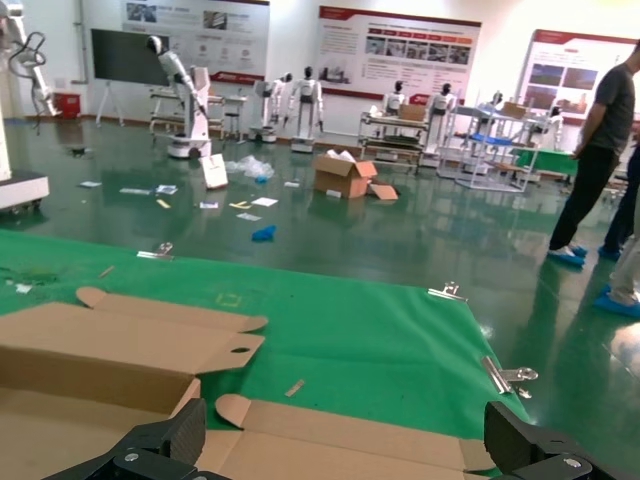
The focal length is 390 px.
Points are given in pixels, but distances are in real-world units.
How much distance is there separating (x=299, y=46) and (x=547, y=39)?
369.6cm

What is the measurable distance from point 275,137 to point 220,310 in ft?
21.164

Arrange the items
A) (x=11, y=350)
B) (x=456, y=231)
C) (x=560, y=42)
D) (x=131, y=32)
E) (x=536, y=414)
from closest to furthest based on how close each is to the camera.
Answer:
(x=11, y=350), (x=536, y=414), (x=456, y=231), (x=560, y=42), (x=131, y=32)

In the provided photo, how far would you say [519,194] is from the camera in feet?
19.142

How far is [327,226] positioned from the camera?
11.595 ft

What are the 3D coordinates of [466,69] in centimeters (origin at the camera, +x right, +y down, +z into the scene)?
(225.1, -270.3, 606.7)

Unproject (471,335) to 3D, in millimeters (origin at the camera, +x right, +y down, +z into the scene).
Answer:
(254, 158, 663)

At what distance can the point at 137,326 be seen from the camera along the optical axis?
54.7 centimetres

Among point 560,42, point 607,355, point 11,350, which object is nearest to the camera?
point 11,350

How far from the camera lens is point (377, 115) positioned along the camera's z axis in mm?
6419

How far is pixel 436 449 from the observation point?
1.388 ft

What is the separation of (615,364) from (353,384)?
212.4 cm

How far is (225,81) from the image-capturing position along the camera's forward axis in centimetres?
651.6

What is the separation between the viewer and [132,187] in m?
3.868

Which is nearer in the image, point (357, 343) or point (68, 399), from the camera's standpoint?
point (68, 399)

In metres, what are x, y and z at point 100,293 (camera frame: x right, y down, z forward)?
(-0.363, 0.083, 0.636)

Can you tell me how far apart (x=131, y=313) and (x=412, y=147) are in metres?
6.330

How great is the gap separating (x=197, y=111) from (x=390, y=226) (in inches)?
130.24

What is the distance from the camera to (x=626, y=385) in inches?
72.13

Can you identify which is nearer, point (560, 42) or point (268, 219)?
point (268, 219)

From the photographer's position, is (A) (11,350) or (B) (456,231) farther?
(B) (456,231)

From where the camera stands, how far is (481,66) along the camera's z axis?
5.975 meters

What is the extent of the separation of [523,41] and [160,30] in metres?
5.666
